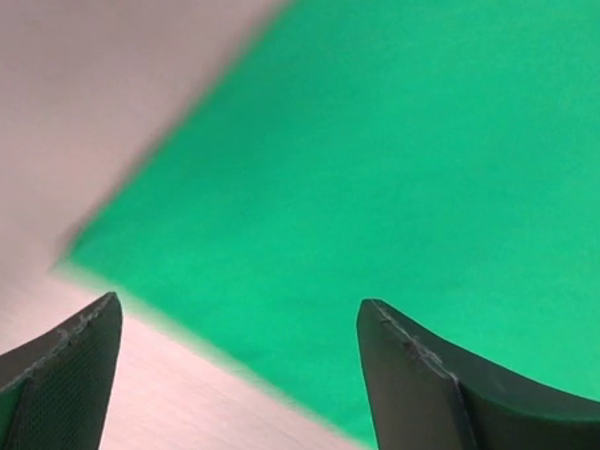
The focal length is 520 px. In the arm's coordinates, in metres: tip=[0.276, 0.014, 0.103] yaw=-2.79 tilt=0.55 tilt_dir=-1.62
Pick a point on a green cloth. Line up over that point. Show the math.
Green cloth: at (444, 142)
Where the gripper would land: (196, 214)
Gap right in the image ≈ 0.118 m
Gap up in the image ≈ 0.028 m
Image right, in the arm's axes = (cos(yaw), sin(yaw)) = (cos(-2.79), sin(-2.79)) = (-0.939, -0.344)
Image up, in the arm's axes = (-sin(yaw), cos(yaw)) = (0.344, -0.939)
Move = gap right * image right + gap up * image up = 0.118 * (-0.939, -0.344) + 0.028 * (0.344, -0.939) = (-0.101, -0.067) m
Goal = tip + move = (0.276, 0.014) + (-0.101, -0.067) = (0.175, -0.053) m
Distance to move = sqrt((-0.101)^2 + (-0.067)^2) = 0.121 m
Lined up before moving (within 0.02 m)? 0.121 >= 0.02, so no
